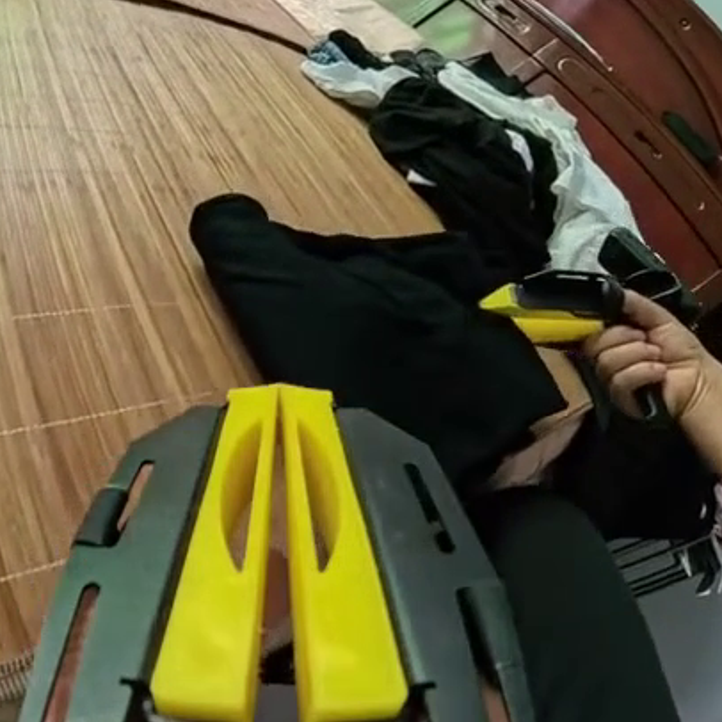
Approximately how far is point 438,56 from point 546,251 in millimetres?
779

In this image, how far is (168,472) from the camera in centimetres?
8.8

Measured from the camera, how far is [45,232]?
1.036 ft

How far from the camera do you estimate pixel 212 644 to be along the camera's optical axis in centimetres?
6.2

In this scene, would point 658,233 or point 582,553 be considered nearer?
point 582,553

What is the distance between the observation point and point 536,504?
0.467 meters

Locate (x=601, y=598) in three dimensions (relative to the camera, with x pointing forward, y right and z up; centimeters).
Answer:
(38.2, 21.5, -19.7)

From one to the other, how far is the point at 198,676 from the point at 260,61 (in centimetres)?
90.8

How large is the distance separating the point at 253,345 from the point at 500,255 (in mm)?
497

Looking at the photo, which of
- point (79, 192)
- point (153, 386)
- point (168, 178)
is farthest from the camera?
point (168, 178)

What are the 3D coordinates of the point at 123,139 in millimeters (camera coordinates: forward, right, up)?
(434, -226, 224)

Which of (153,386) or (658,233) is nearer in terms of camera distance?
(153,386)

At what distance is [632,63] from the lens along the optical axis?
1155mm

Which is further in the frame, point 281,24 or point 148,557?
point 281,24

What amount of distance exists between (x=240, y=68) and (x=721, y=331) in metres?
1.127

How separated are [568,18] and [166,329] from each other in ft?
5.016

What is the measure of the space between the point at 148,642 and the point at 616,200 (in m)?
0.972

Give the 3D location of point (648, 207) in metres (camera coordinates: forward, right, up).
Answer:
(1.079, 0.688, 0.368)

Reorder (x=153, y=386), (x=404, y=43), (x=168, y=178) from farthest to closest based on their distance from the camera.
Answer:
(x=404, y=43), (x=168, y=178), (x=153, y=386)

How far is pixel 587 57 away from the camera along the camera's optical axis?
1139 millimetres

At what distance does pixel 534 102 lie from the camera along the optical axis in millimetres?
1120

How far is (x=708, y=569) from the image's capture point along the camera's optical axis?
2.874 ft

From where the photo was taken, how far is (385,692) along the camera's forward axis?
0.197 feet
